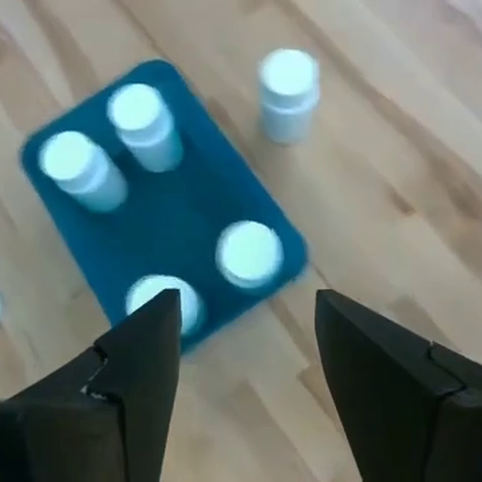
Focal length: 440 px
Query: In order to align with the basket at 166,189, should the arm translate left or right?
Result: Left!
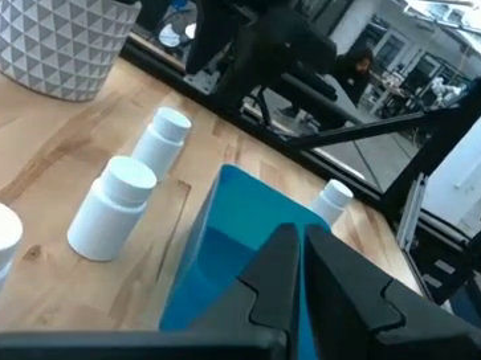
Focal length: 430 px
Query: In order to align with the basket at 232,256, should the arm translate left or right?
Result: Left!
